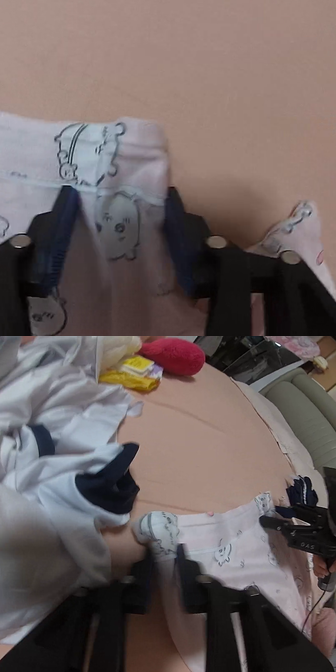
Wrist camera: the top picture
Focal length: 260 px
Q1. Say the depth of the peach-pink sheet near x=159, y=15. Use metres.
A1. 0.119 meters.

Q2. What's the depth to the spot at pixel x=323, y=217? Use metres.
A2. 0.111 meters.

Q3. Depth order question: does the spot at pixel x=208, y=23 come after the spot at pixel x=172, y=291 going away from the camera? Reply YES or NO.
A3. YES.

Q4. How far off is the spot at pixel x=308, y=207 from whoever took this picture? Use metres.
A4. 0.111 meters.

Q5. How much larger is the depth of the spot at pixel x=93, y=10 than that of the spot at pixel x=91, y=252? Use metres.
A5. 0.021 meters.

